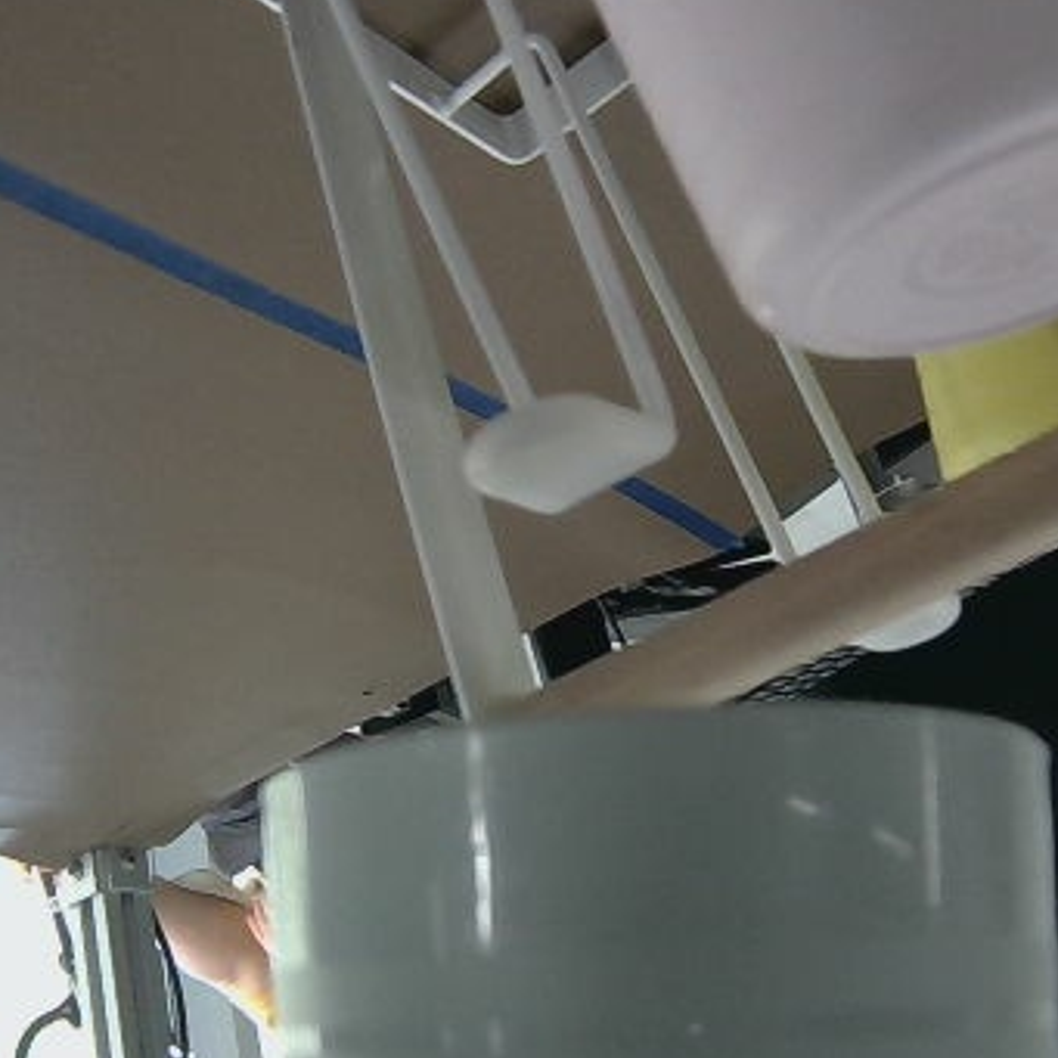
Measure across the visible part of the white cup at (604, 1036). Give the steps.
True span ≈ 5.8 cm
Edges: (286, 1048), (1055, 1020)
Span in pixels = sqrt((1055 - 286)^2 + (1048 - 1020)^2) = 770 px
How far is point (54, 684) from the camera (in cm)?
56.3
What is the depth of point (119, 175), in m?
0.328
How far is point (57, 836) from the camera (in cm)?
72.2
